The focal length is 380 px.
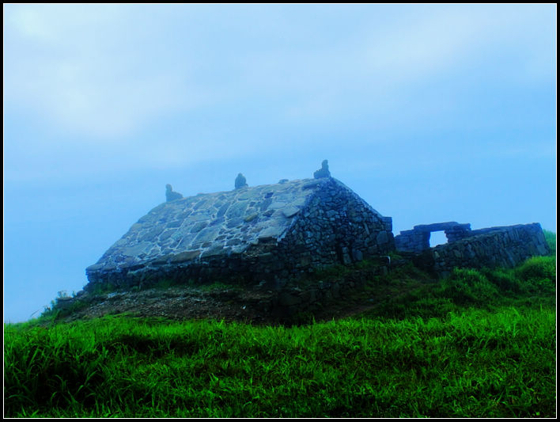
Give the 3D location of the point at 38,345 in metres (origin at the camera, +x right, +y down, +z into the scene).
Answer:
(-2.85, 1.58, 4.53)

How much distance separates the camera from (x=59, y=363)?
4305 mm

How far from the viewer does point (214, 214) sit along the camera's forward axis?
1493 centimetres

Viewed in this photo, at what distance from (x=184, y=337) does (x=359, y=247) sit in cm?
914

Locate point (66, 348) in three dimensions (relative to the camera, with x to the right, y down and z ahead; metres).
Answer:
(-2.55, 1.65, 4.60)

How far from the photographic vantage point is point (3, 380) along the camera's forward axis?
3.69 m

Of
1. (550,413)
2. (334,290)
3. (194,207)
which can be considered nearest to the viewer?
(550,413)

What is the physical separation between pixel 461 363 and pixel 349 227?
9314 millimetres

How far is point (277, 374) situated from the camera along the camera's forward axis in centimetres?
428

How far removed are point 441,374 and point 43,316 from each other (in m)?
12.4

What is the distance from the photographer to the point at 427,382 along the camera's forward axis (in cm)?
394

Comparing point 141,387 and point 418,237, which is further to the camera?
point 418,237

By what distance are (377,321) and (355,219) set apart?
7.71m

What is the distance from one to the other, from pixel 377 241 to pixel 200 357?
10.6 metres

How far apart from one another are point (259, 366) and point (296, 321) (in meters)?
5.02

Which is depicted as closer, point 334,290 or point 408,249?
point 334,290

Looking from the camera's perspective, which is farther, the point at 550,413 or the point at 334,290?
the point at 334,290

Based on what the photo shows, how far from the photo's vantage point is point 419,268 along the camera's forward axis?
13242 millimetres

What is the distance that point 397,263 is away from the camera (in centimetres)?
1345

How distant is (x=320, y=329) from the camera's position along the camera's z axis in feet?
20.0

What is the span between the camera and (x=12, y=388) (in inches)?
158

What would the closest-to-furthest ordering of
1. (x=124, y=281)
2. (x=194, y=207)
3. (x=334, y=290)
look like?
(x=334, y=290)
(x=124, y=281)
(x=194, y=207)

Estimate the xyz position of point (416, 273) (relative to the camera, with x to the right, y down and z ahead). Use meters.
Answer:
(4.58, 2.10, 12.91)
